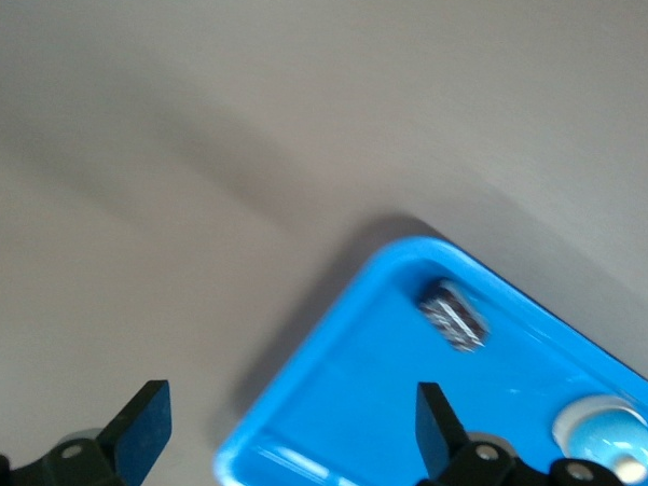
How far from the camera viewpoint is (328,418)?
13.13 inches

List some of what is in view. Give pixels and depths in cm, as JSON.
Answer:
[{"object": "tray", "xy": [294, 414], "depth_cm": 33.2}, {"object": "bell", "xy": [606, 438], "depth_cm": 29.7}, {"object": "capacitor", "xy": [454, 315], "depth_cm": 27.0}]

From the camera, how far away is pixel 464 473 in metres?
0.10

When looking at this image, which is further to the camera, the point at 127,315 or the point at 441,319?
the point at 127,315

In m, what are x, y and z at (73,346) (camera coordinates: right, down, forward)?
(-0.193, 0.080, 0.317)

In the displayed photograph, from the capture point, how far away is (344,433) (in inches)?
13.32

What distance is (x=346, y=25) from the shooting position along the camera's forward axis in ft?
0.78

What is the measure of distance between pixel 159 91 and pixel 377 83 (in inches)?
5.21

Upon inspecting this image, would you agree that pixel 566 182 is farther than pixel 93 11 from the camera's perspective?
Yes

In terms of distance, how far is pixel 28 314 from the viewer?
1.008 feet

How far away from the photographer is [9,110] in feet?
0.84

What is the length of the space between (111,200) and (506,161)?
0.26m

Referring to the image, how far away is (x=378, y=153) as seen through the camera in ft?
0.87

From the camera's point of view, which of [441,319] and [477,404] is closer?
[441,319]

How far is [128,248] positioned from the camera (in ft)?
0.94

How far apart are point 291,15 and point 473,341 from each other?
229 millimetres

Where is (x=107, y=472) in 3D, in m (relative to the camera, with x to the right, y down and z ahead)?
(-0.048, 0.051, 0.091)

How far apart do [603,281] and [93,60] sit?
36.4 cm
